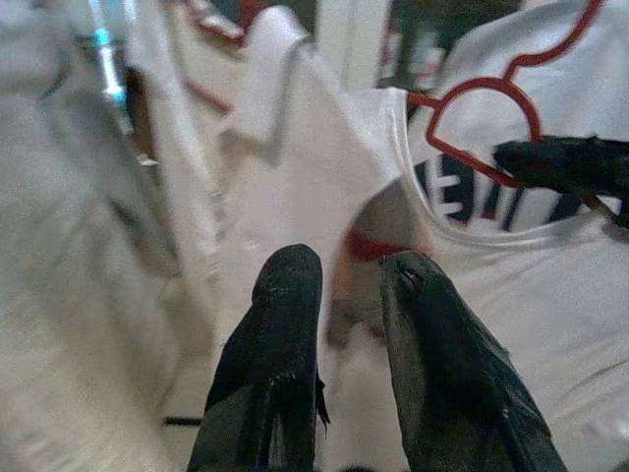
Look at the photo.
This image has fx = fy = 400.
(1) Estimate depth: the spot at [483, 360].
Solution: About 2.5 inches
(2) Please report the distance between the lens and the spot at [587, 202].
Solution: About 10.7 inches
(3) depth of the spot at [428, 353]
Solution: About 2.6 inches
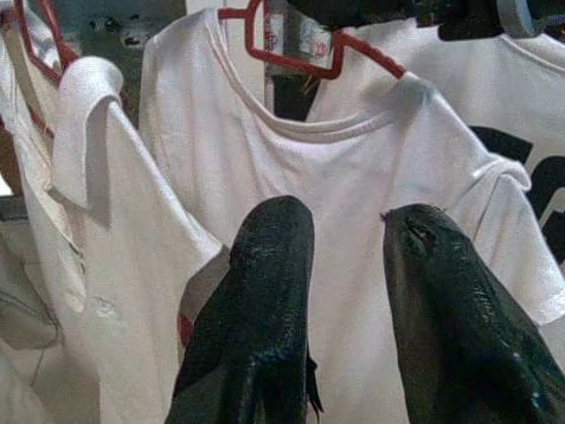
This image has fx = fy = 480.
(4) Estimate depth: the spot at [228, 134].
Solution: About 15.3 inches
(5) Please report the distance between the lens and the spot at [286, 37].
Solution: About 34.7 inches
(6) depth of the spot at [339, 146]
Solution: About 13.0 inches
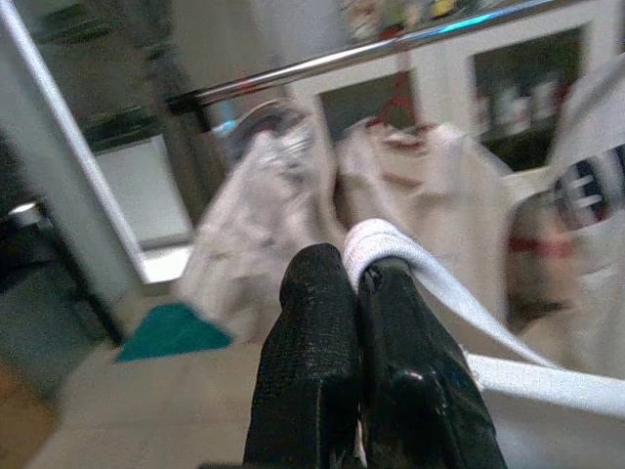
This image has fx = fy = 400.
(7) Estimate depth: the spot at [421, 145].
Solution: About 19.1 inches
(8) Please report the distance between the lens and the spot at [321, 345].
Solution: About 2.4 inches
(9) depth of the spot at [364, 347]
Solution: About 2.6 inches
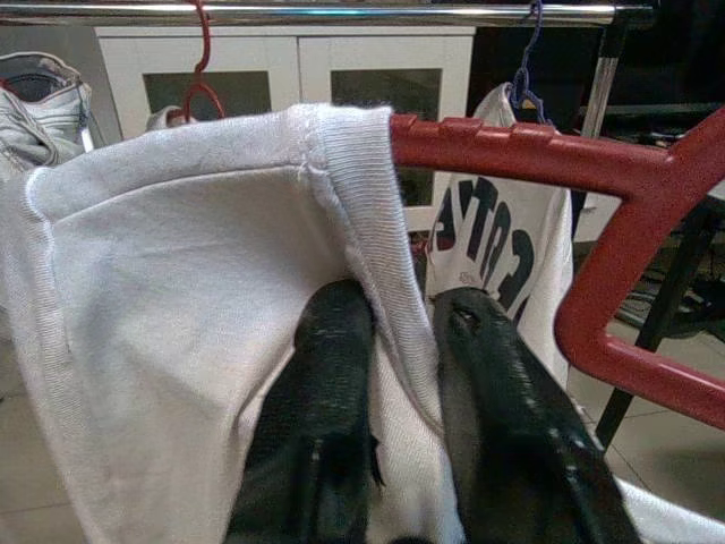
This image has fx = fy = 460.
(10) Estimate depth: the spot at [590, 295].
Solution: About 3.0 inches
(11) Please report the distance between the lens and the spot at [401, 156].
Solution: About 2.8 inches
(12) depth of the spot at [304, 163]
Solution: About 3.0 inches
